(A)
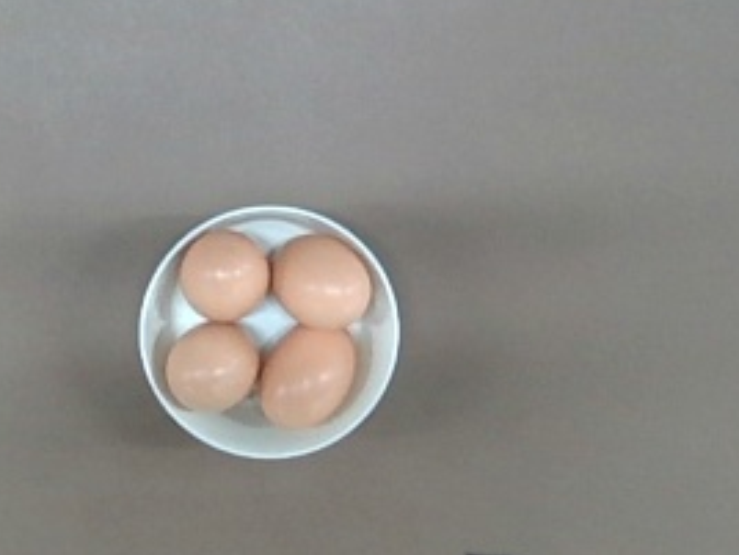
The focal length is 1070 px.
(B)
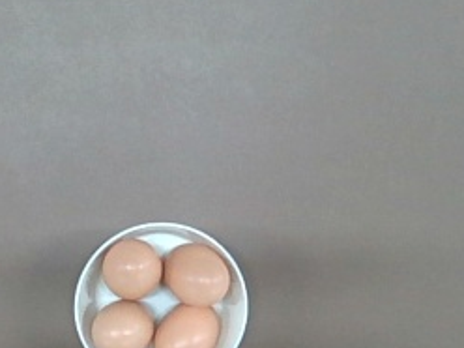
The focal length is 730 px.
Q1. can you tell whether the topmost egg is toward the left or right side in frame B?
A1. left

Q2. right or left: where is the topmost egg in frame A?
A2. left

